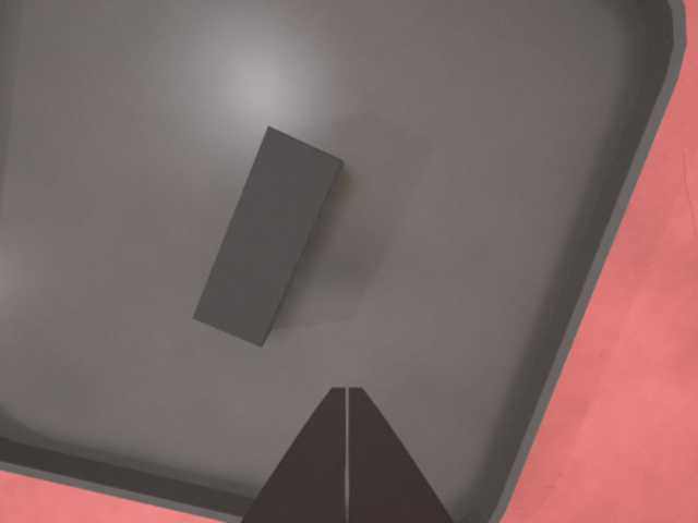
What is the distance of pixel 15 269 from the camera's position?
0.594 feet

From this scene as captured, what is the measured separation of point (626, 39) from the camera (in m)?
0.163

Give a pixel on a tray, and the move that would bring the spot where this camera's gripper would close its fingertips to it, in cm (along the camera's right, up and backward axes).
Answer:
[392, 266], offset (2.2, 4.0, -6.8)

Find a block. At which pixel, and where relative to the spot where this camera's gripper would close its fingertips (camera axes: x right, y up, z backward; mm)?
(267, 236), offset (-34, 52, -44)

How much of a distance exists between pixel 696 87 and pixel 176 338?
27.2cm

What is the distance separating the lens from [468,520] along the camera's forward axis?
0.662 feet

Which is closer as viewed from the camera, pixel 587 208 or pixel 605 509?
pixel 587 208

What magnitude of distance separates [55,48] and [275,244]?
131 millimetres

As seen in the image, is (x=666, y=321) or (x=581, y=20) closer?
(x=581, y=20)

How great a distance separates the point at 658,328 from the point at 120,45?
0.289m

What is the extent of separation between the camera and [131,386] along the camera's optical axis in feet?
0.629

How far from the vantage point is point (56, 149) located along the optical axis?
17.1cm

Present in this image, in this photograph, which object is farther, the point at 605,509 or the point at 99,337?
the point at 605,509

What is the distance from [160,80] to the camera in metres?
0.166

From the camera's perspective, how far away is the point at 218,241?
0.178 metres

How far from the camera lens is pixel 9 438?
0.197 m

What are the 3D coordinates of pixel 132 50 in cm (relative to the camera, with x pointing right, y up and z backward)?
(-9.5, 9.3, -16.4)

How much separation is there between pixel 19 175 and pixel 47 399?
113mm

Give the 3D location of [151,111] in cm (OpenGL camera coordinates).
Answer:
(-9.0, 6.8, -16.8)
